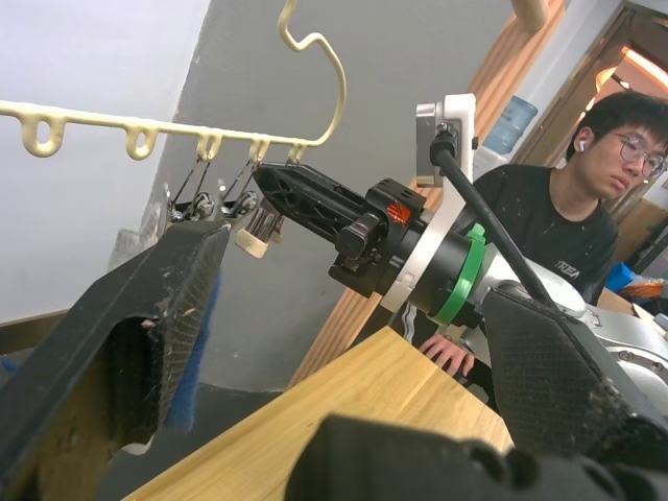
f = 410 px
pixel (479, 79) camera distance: 66.9 cm
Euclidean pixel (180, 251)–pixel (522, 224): 98.6 cm
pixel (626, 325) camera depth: 22.1 cm
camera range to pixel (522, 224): 94.3 cm
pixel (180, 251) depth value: 7.4 cm
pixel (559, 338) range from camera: 7.6 cm
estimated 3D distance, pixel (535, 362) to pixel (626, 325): 18.5 cm
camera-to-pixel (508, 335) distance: 9.3 cm
